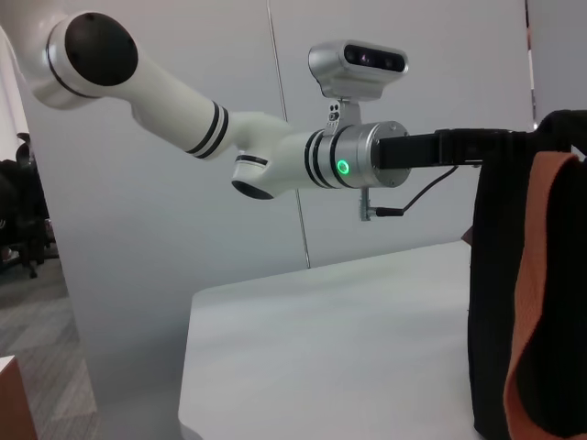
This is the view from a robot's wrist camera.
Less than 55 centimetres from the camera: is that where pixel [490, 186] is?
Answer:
Yes.
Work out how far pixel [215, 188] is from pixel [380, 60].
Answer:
Estimated: 0.474 metres.
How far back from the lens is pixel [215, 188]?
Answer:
Somewhere near 0.889 metres.
